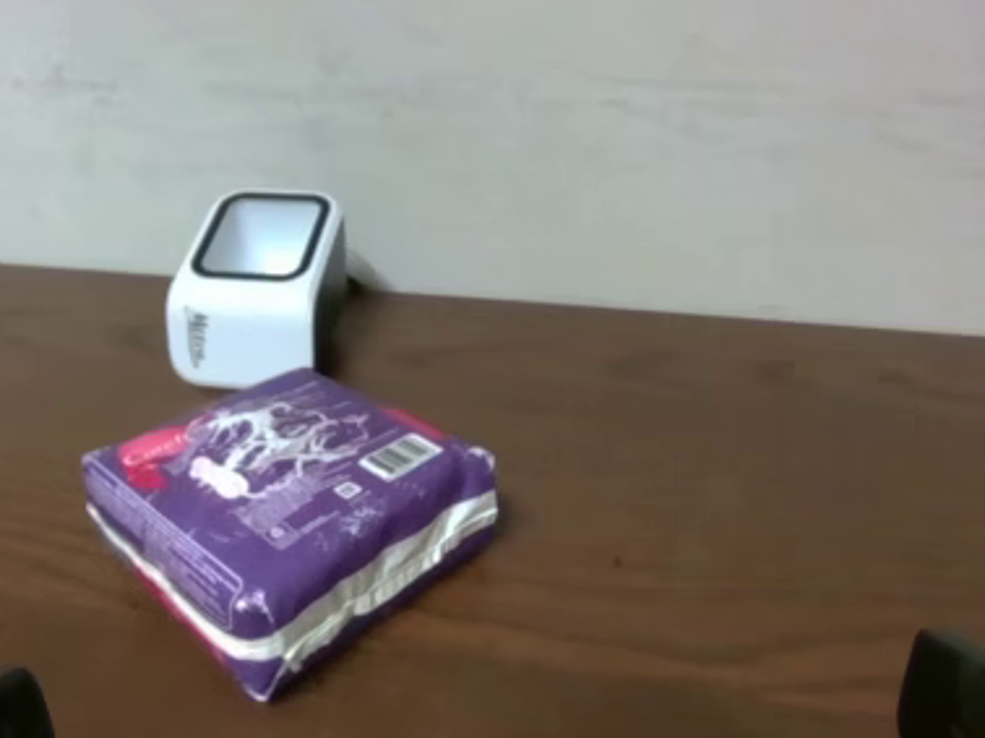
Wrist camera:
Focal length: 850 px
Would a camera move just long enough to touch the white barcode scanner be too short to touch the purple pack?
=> No.
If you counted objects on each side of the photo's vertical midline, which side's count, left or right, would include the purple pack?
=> Left.
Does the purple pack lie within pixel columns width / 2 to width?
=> No.
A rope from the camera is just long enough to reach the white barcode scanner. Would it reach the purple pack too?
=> Yes.
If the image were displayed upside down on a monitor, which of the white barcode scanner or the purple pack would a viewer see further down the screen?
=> The white barcode scanner.
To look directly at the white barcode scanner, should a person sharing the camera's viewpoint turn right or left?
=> Left.
